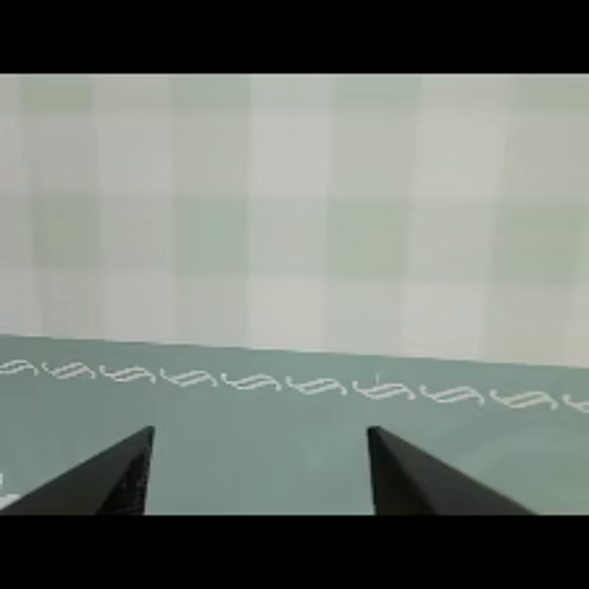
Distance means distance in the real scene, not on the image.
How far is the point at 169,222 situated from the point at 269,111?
0.075m

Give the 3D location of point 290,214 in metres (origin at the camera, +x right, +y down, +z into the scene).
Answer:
(0.018, -0.058, 0.305)

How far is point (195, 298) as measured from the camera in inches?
12.73

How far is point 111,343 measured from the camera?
33.7 centimetres

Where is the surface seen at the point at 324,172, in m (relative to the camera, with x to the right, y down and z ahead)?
(0.034, -0.077, 0.297)

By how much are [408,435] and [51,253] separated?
0.713 ft

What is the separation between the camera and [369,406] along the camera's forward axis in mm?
324

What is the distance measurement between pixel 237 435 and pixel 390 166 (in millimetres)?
165

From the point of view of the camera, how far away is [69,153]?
31.3 centimetres

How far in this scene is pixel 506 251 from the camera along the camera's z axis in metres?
0.293

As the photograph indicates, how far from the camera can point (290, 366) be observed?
1.068ft

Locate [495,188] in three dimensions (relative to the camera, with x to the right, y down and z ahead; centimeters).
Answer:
(11.4, -6.7, 28.7)

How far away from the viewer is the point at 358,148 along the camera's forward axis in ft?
0.957

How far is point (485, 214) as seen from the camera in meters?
0.291

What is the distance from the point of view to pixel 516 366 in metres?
0.307

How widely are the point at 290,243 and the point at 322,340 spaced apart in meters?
0.054

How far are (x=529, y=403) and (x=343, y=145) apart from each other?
0.533ft

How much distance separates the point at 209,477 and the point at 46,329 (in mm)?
126
